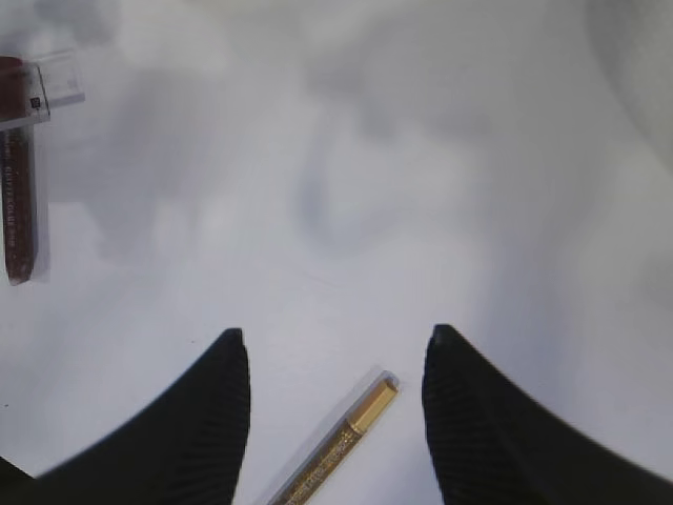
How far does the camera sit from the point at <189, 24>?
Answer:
I'd estimate 0.293m.
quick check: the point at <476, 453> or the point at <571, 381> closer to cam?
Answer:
The point at <476, 453> is closest.
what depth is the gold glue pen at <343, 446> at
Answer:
Looks like 0.303m.
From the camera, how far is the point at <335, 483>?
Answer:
The camera is 0.317m from the point at <335, 483>.
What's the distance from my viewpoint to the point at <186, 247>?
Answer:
0.308m from the camera.
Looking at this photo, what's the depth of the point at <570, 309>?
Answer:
I'd estimate 0.294m.
